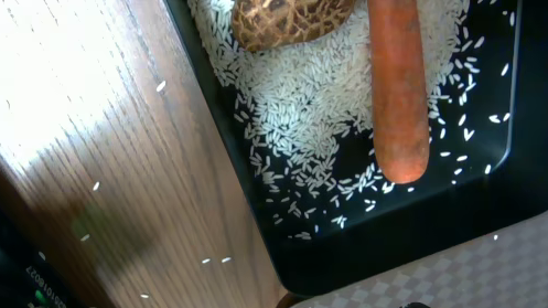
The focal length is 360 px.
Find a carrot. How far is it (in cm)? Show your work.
Pixel: (400, 130)
Endpoints: (373, 91), (424, 88)
Apparent size = sqrt((424 - 373)^2 + (91 - 88)^2) = 51 px
True size ≈ 2.5 cm
Depth = focal length * true size / apparent size = 360 * 2.5 / 51 = 17.6 cm
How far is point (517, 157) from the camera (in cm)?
23.2
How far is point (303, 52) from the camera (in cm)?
18.7
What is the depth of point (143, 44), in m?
0.179
